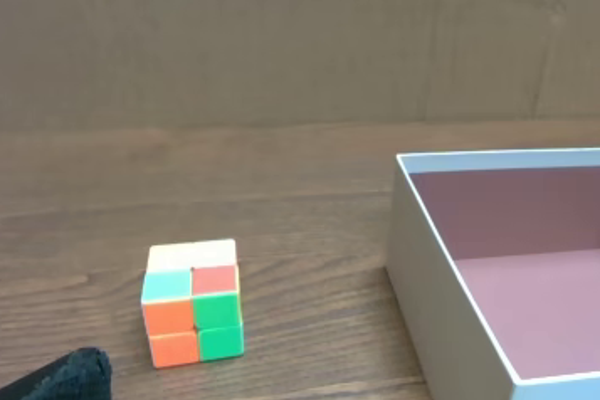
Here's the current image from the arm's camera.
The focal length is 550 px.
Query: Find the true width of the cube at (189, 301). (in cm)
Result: I'd estimate 4.9 centimetres.
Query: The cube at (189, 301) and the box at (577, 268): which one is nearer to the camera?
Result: The cube is closer to the camera.
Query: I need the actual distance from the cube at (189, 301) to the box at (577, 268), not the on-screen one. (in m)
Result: Just about 0.282 metres.
